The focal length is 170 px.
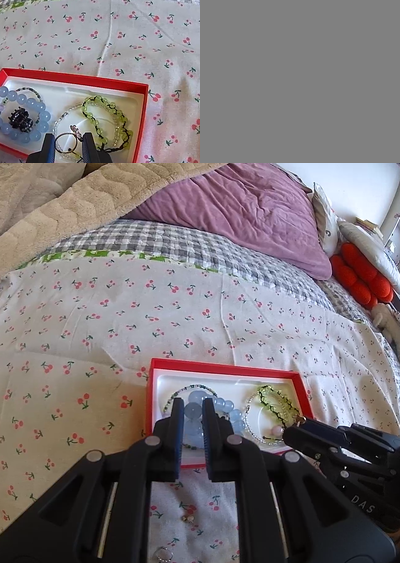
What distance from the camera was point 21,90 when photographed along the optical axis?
0.19 m

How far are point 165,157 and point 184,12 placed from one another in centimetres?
23.4

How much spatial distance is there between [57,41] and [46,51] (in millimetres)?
31

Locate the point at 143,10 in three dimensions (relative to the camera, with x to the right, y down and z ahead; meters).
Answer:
(0.077, -0.121, 0.277)

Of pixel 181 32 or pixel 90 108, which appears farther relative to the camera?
pixel 181 32

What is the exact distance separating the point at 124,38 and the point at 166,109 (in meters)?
0.14

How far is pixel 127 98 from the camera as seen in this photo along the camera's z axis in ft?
0.55

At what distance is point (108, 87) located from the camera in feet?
0.57

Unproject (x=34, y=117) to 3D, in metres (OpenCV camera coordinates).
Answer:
(-0.067, 0.037, 0.169)

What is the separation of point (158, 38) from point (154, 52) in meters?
0.05

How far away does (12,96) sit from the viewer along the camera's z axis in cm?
17.2

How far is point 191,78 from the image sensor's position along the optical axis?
20.7 cm

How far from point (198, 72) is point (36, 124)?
20.7 centimetres

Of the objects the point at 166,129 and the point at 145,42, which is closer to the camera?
the point at 166,129

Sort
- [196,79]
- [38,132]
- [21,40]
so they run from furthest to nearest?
[21,40] > [196,79] > [38,132]

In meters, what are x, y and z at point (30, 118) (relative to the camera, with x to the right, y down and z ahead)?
(-0.072, 0.038, 0.168)

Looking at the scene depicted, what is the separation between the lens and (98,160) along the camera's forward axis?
3.34 inches

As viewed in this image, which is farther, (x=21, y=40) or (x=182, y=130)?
(x=21, y=40)

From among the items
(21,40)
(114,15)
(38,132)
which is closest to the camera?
(38,132)

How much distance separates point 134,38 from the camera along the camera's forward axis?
27.4 centimetres

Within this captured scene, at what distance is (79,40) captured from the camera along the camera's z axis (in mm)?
287

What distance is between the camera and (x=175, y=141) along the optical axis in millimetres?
171

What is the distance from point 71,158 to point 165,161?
9.8 cm
